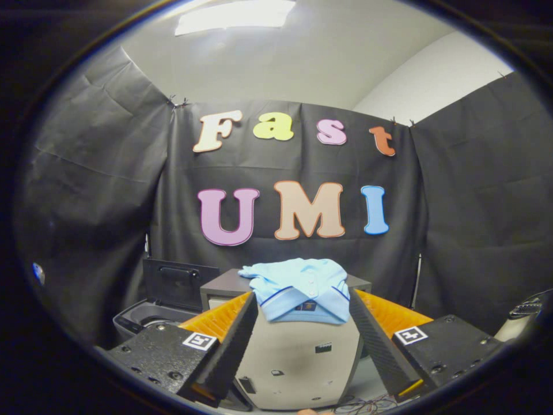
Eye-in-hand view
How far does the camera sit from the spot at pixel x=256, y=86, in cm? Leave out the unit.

156.6

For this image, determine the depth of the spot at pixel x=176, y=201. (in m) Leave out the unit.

0.857

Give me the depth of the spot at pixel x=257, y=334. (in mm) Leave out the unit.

303

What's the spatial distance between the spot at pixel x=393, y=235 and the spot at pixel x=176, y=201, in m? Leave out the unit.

1.141

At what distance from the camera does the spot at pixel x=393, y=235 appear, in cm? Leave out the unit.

85.1

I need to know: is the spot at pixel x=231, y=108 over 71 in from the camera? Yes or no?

no

